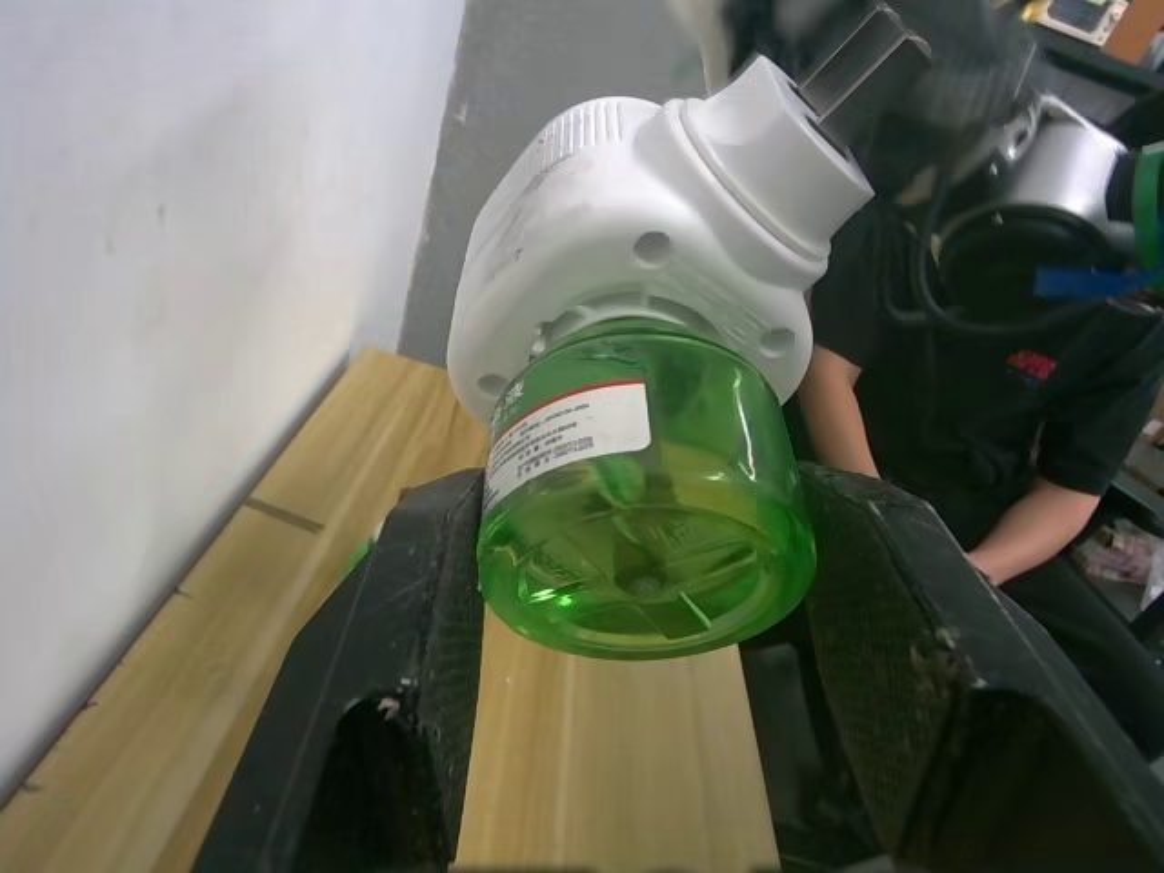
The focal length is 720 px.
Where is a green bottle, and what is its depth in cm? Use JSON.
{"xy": [644, 526], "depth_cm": 8.0}
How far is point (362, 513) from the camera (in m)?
0.416
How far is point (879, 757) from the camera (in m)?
0.069
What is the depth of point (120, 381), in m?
0.257
